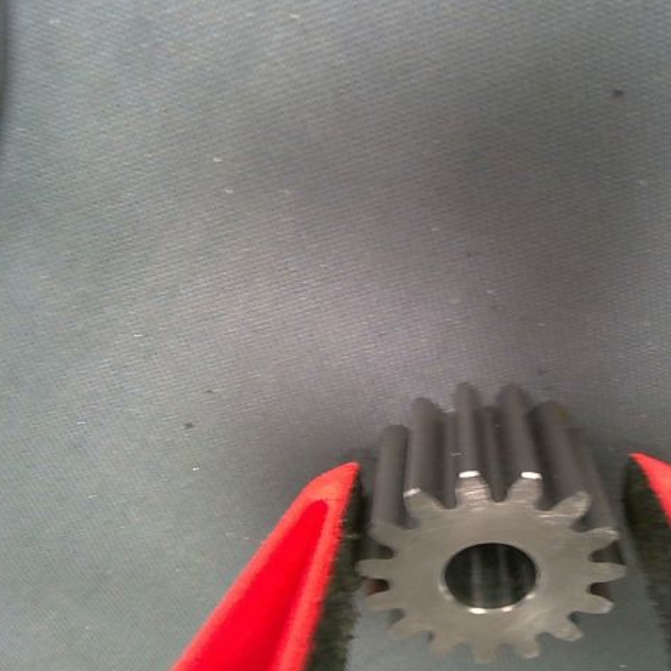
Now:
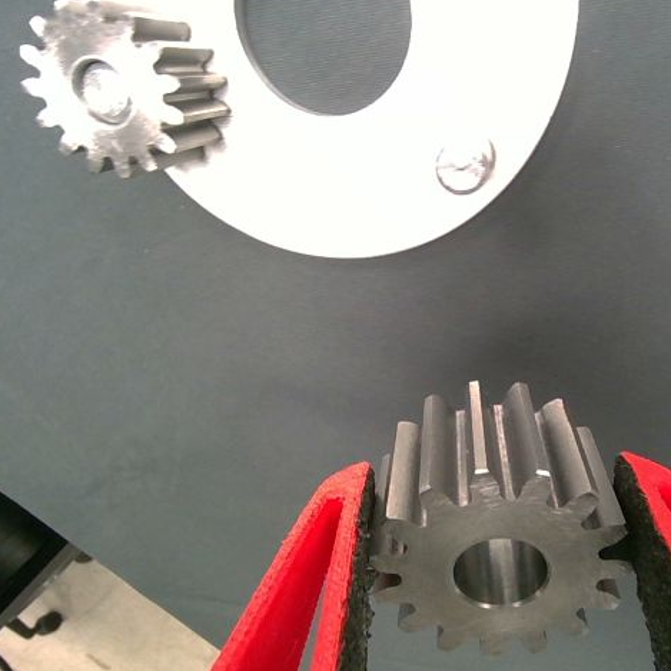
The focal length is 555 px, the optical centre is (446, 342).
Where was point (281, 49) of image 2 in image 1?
out of view
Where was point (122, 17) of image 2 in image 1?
out of view
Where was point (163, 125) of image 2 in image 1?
out of view
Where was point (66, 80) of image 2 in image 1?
out of view
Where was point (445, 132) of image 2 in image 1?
out of view
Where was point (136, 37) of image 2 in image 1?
out of view
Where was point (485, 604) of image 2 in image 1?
moved
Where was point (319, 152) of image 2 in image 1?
out of view
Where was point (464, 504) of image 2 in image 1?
moved
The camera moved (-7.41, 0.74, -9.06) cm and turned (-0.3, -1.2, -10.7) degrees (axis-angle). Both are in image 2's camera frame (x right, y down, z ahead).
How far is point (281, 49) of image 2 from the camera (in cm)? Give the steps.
Match in image 1: out of view, so can't triangulate
Depth by eye ≈ 16.0 cm
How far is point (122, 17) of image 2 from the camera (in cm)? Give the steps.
Match in image 1: out of view, so can't triangulate
Depth by eye ≈ 12.9 cm
